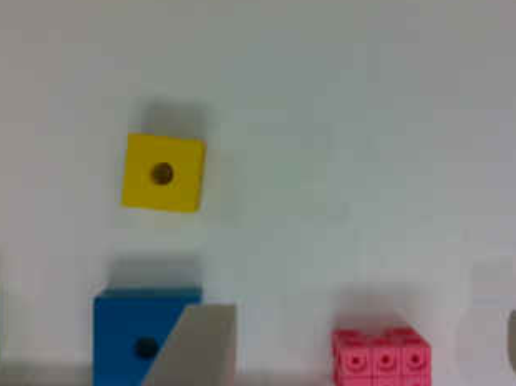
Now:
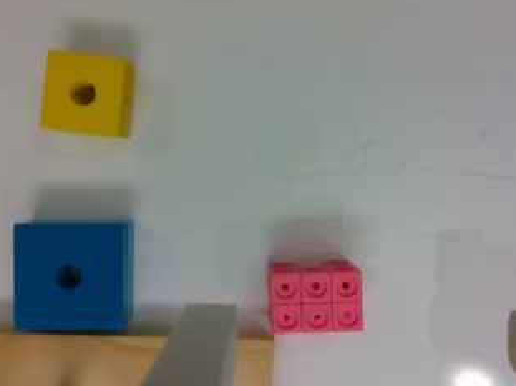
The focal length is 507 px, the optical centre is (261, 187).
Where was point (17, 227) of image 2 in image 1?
[96, 301]
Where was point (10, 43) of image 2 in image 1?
[88, 121]
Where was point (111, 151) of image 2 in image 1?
[183, 223]
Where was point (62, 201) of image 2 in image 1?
[135, 271]
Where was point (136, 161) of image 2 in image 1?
[206, 232]
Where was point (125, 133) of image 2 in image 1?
[198, 207]
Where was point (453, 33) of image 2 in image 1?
[511, 108]
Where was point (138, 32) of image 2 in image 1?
[208, 110]
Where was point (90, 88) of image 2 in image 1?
[166, 167]
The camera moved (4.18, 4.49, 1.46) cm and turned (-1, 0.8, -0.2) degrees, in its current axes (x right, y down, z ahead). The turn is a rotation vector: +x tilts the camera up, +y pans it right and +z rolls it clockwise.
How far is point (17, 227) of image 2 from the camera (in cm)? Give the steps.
Match in image 1: (96, 301)
Lens distortion: small
Corrected for the turn = (96, 301) rotated by (1, -0.8, 0.2) degrees = (88, 292)
Disparity in x = 88 - 17 = 71 px
Pixels from centre = 88 - 261 = -173 px
Depth = (focal length × move right - pixels from centre × move ahead) / disparity = (507 × 4.18 - (-173) × 1.46) / 71 = (2119.26 - (-252.58)) / 71 = 2371.84 / 71 = 33.4 cm
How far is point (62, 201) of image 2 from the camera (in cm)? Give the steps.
Match in image 1: (135, 271)
Lens distortion: small
Corrected for the turn = (135, 271) rotated by (1, -0.8, 0.2) degrees = (128, 262)
Disparity in x = 128 - 62 = 66 px
Pixels from centre = 128 - 261 = -133 px
Depth = (focal length × move right - pixels from centre × move ahead) / disparity = (507 × 4.18 - (-133) × 1.46) / 66 = (2119.26 - (-194.18)) / 66 = 2313.44 / 66 = 35.1 cm
